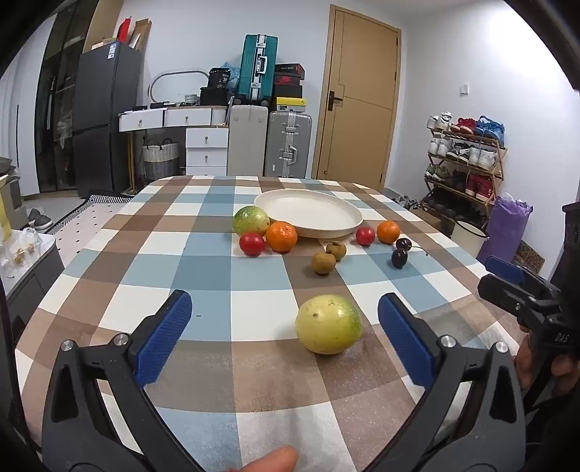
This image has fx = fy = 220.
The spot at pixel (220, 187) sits 545 millimeters from the camera.
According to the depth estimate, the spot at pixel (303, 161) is 1763 millimeters from the camera.
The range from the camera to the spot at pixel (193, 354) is 146 millimeters.
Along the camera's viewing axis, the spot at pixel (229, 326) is 180 millimeters out.
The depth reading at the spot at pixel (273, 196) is 455 millimeters.
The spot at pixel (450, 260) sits 317 millimeters from the camera.
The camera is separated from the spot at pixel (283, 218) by 397 millimeters.
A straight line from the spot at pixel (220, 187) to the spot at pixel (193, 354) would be 455 millimeters long.
